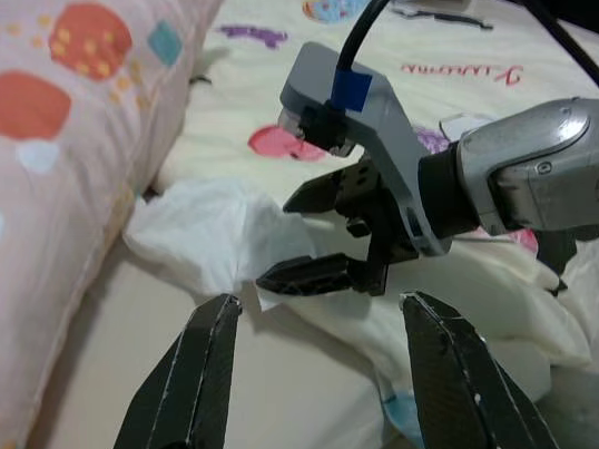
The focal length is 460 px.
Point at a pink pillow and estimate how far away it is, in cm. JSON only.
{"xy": [56, 96], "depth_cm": 29.1}
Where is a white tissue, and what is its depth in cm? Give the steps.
Pixel: (217, 232)
Endpoints: (154, 261), (277, 205)
Size in pixels = sqrt((277 - 154)^2 + (261 - 205)^2) = 135 px
Real size ≈ 10.2 cm
Depth = focal length * real size / size in pixels = 460 * 10.2 / 135 = 34.8 cm
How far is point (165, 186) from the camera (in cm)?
39.2
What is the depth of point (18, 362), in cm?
22.1
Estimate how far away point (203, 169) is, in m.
0.383
